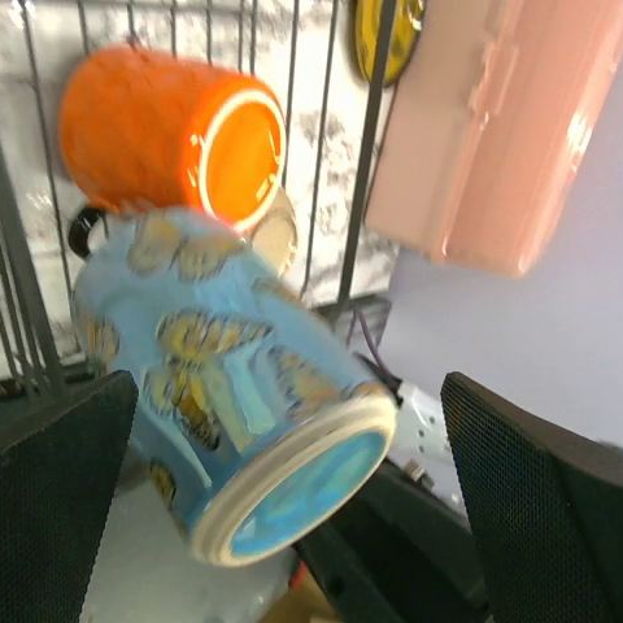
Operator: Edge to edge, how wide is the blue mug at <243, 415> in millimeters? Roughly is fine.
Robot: 75
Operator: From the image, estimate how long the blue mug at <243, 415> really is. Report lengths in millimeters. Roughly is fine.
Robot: 141
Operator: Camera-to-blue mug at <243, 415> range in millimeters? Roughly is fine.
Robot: 147
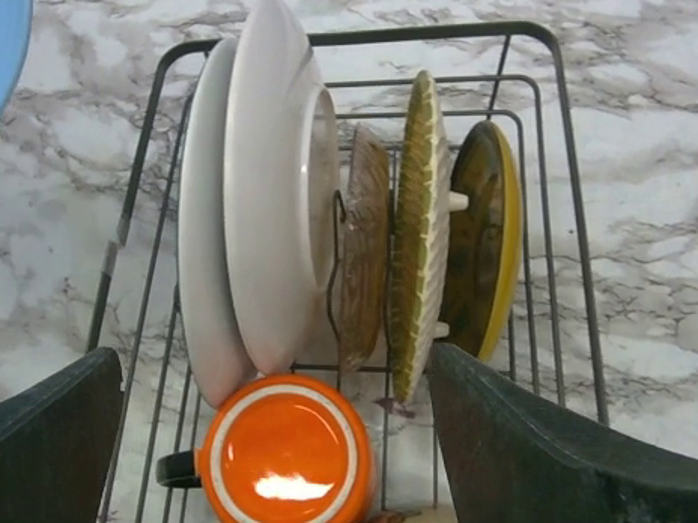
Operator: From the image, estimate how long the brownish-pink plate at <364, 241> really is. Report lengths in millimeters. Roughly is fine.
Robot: 126
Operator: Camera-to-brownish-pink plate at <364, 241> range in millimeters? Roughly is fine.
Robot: 290
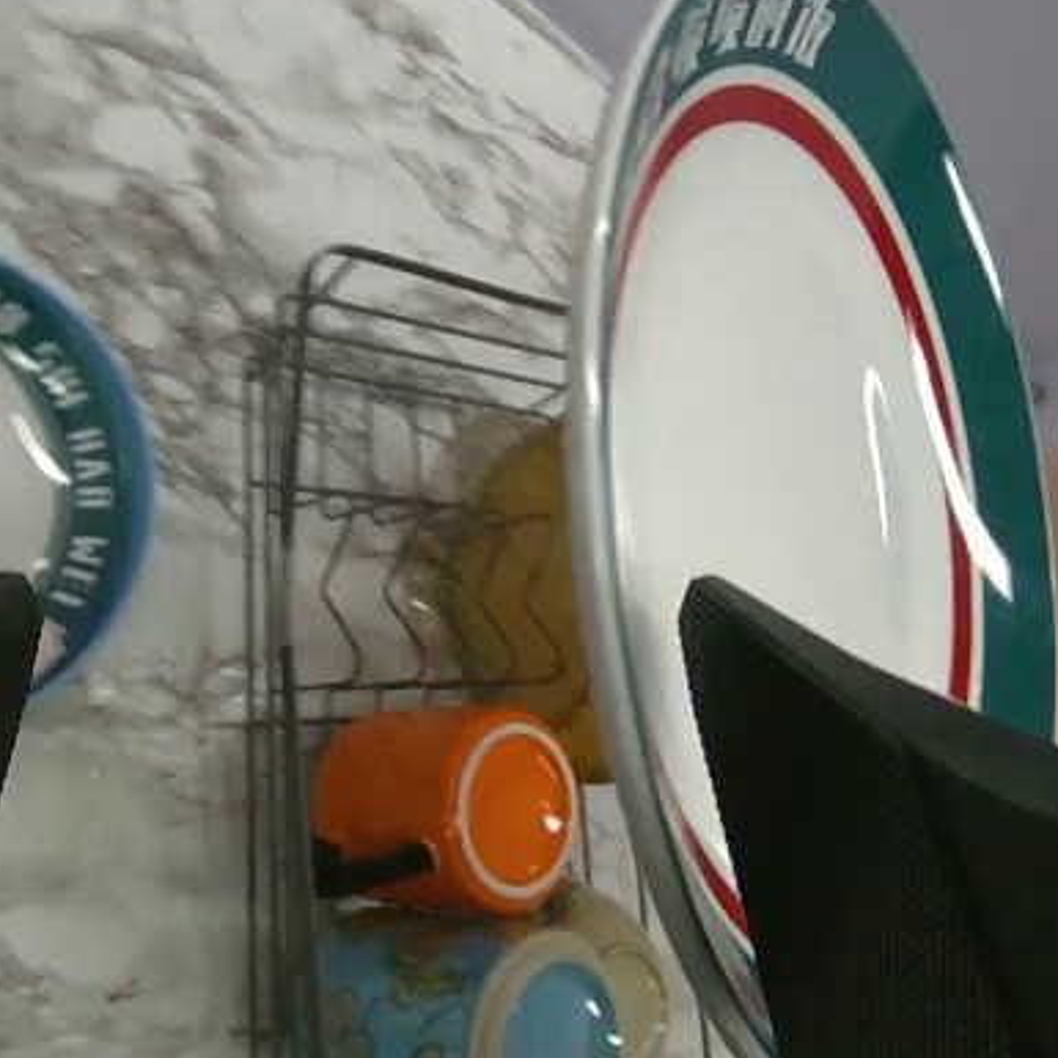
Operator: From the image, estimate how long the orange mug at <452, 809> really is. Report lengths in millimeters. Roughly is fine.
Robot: 116
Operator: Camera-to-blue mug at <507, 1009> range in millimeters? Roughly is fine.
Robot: 380
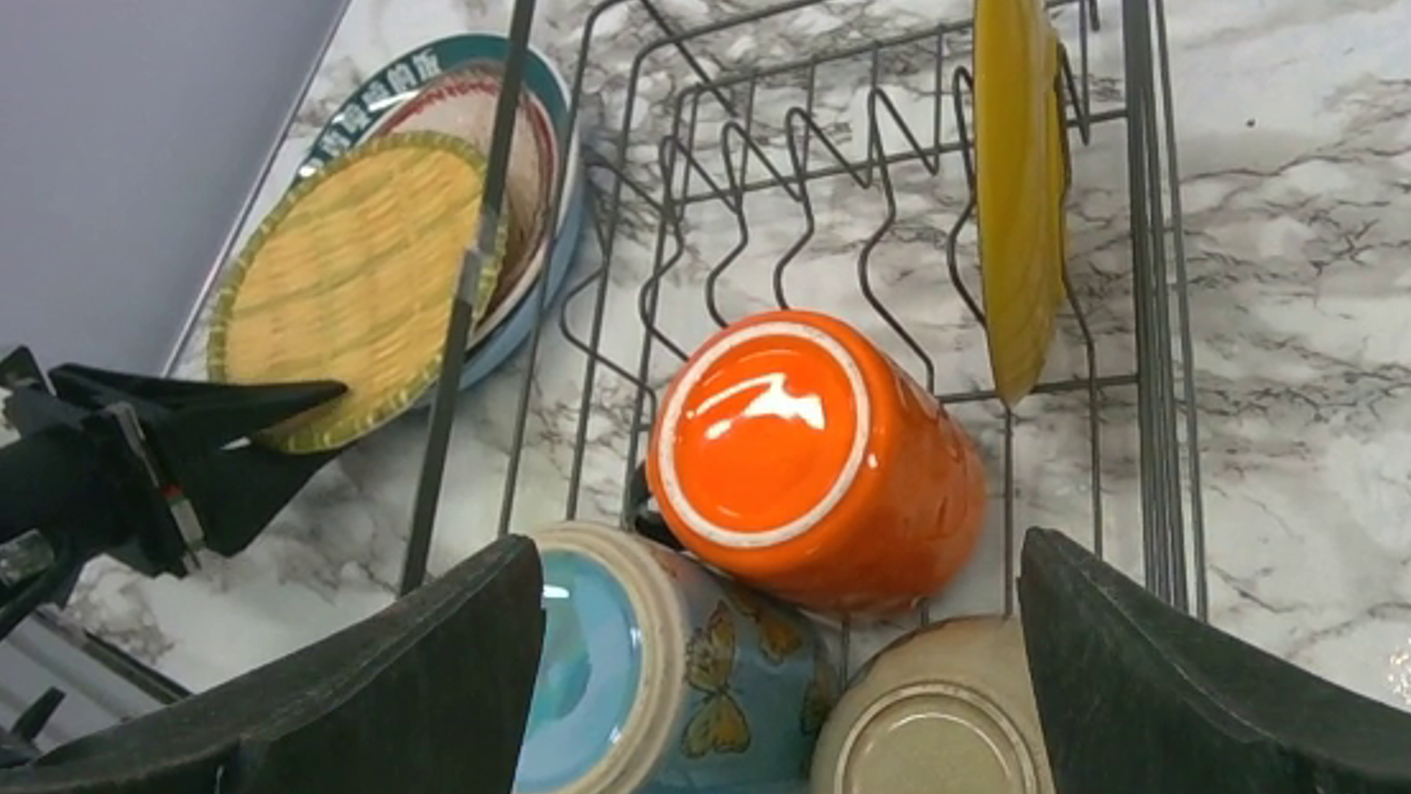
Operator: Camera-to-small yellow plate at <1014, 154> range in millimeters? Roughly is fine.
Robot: 266
